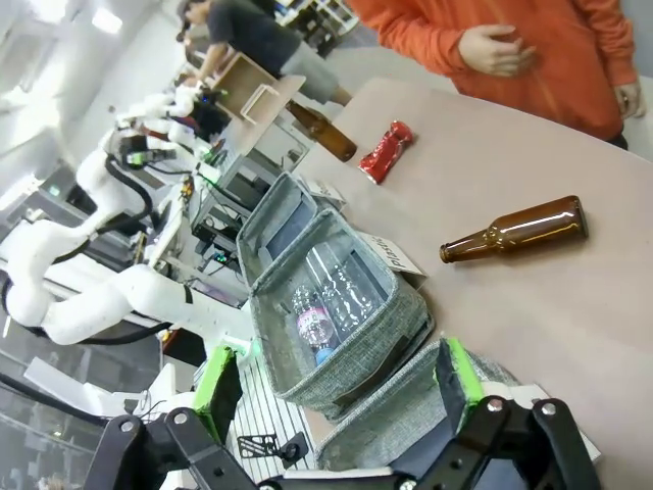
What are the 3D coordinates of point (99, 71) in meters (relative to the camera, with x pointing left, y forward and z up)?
(3.110, 3.955, 2.465)

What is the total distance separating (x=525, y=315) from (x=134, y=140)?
90.9 cm

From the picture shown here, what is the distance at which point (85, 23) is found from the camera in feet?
9.694

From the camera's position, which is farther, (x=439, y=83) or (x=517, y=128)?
(x=439, y=83)

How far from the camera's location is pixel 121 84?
173.54 inches

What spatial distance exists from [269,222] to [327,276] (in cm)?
34.6

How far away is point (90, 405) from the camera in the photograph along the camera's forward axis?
1.023 metres

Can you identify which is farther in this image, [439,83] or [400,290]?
[439,83]

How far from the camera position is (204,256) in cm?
271.2

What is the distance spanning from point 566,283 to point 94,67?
541.1cm

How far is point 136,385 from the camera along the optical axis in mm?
3782

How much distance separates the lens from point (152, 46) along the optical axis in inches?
169.10

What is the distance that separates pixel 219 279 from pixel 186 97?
1305mm

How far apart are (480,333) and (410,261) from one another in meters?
0.173

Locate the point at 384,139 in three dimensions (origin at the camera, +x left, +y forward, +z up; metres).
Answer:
(-0.110, 0.694, 0.221)

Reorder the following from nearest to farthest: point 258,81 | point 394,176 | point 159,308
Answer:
point 394,176
point 159,308
point 258,81

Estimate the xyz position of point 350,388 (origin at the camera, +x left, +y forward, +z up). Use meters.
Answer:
(-0.029, 0.450, -0.172)

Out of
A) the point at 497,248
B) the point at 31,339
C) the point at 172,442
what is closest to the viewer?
the point at 172,442

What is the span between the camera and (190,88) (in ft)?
6.918

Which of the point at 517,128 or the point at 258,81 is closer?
the point at 517,128

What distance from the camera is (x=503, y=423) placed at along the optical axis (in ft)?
0.282

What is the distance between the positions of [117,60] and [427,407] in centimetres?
562.3

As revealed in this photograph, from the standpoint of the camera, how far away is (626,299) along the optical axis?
29.1 centimetres
